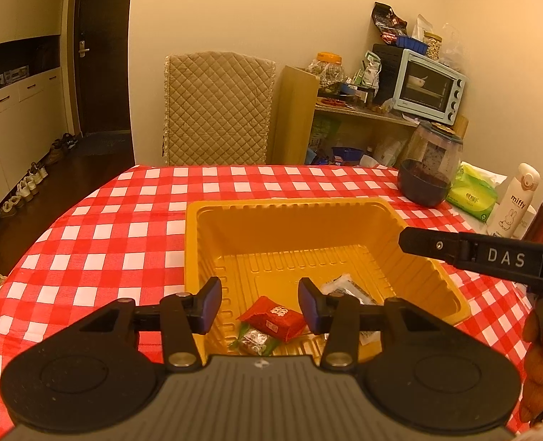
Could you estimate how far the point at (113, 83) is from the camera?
216.9 cm
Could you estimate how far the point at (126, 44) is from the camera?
196.0 cm
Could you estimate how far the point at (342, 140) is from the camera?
138.4 cm
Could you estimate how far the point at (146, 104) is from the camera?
109.0 cm
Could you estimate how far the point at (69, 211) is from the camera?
34.7 cm
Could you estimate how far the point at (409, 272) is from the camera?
30.1 cm
